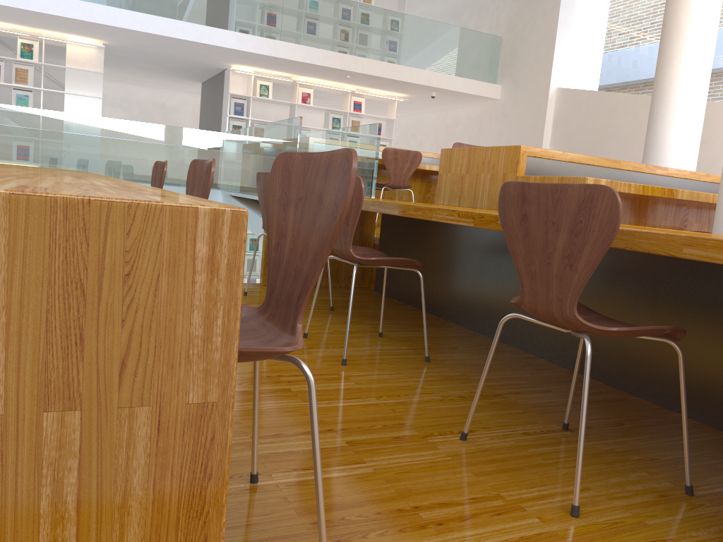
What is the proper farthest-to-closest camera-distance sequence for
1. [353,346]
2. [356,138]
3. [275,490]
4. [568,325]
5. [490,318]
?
[356,138]
[490,318]
[353,346]
[568,325]
[275,490]

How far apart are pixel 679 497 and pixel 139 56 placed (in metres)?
9.60

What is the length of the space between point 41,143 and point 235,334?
3.27 metres

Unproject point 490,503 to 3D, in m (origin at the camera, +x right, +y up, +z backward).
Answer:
(0.27, -0.50, -1.33)

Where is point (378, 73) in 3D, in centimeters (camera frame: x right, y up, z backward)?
(24, 285, -906)

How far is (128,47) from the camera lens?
872 centimetres

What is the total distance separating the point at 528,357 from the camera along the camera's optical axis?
2690 millimetres

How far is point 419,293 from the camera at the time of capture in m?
3.61

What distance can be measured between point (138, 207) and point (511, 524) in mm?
1085

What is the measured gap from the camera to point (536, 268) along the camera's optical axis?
147 centimetres

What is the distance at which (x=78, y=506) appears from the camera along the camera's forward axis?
18.0 inches

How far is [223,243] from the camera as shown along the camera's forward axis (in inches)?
18.7

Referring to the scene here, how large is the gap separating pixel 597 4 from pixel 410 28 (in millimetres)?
2624

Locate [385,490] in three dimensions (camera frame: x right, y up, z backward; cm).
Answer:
(5, -47, -135)

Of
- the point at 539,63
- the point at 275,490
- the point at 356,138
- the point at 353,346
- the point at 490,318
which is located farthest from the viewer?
the point at 539,63

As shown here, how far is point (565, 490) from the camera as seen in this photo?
1.43 meters

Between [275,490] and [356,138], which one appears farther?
[356,138]

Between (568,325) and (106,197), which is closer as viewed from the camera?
(106,197)

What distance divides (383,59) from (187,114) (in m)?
5.61

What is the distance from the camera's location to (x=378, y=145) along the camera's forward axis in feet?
14.0

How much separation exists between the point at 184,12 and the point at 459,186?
228 inches

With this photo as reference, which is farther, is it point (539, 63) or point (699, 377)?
point (539, 63)

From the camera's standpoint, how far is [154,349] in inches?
18.3
